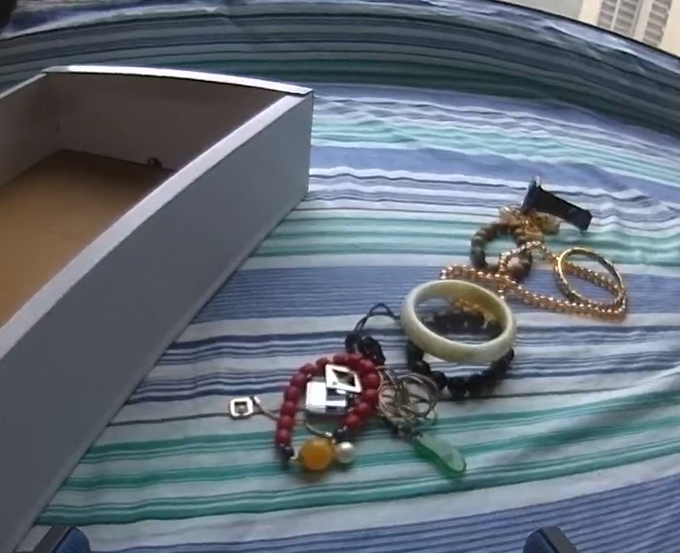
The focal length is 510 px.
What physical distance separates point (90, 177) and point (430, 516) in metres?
0.44

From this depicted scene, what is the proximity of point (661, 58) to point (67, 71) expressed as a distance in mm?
1003

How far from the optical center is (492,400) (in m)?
0.31

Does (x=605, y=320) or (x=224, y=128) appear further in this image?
(x=224, y=128)

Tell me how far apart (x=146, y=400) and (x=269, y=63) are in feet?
1.84

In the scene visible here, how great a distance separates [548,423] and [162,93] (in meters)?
0.41

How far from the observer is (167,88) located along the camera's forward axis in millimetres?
432

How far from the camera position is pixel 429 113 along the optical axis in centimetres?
65.4

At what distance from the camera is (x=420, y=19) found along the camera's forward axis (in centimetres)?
69.8

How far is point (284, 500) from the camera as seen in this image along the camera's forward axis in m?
0.24

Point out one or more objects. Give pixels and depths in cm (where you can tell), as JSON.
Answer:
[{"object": "red bead bracelet", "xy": [329, 403]}, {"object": "green pendant", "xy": [441, 458], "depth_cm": 27.1}, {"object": "gold bangle", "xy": [575, 286]}, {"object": "pale jade bangle", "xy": [458, 324]}, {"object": "open white box", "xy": [108, 299], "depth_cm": 24.2}, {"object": "black bead bracelet", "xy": [462, 383]}]

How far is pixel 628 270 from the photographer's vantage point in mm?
442

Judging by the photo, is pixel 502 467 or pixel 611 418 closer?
pixel 502 467

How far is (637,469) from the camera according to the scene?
278mm

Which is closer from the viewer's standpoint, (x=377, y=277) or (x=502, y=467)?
(x=502, y=467)

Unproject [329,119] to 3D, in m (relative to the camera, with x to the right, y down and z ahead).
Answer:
(-0.011, -0.190, 0.604)

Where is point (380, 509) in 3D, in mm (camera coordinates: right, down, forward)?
(23, 119, 247)

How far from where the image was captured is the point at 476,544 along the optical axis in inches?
9.25
